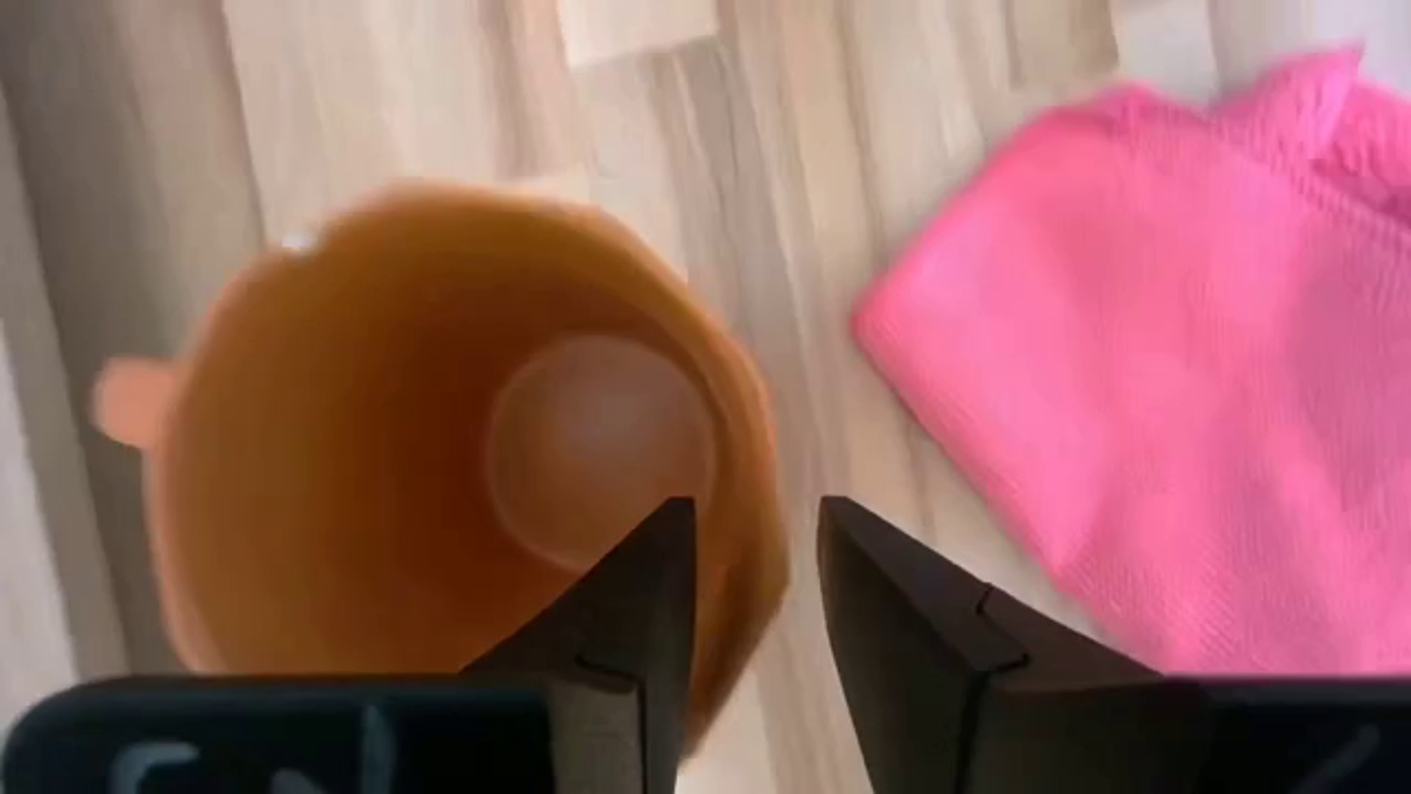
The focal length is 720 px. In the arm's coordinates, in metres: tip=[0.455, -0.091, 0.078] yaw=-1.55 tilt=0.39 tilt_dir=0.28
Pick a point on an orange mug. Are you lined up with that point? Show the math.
Orange mug: pixel (457, 384)
Going straight down, the gripper lands at: (772, 479)
Error right in the image ≈ -0.072 m
Error up in the image ≈ 0.023 m
Image right, in the arm's axes = (cos(yaw), sin(yaw)) = (cos(-1.55), sin(-1.55)) = (0.021, -1.000)
Image up, in the arm's axes = (-sin(yaw), cos(yaw)) = (1.000, 0.021)
Move = error right * image right + error up * image up = -0.072 * (0.021, -1.000) + 0.023 * (1.000, 0.021) = (0.021, 0.072) m
Target = tip + move = (0.455, -0.091) + (0.021, 0.072) = (0.476, -0.019) m
Length of the move = sqrt(0.021^2 + 0.072^2) = 0.075 m
Lined up (within 0.02 m)? 0.075 >= 0.02, so no
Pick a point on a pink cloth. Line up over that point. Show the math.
Pink cloth: pixel (1134, 329)
Going straight down, the gripper lands at: (772, 479)
Error right in the image ≈ 0.084 m
Error up in the image ≈ 0.037 m
Image right, in the arm's axes = (cos(yaw), sin(yaw)) = (cos(-1.55), sin(-1.55)) = (0.021, -1.000)
Image up, in the arm's axes = (-sin(yaw), cos(yaw)) = (1.000, 0.021)
Move = error right * image right + error up * image up = 0.084 * (0.021, -1.000) + 0.037 * (1.000, 0.021) = (0.039, -0.083) m
Target = tip + move = (0.455, -0.091) + (0.039, -0.083) = (0.494, -0.174) m
Length of the move = sqrt(0.039^2 + (-0.083)^2) = 0.092 m
Already lined up (within 0.02 m)? 0.092 >= 0.02, so no
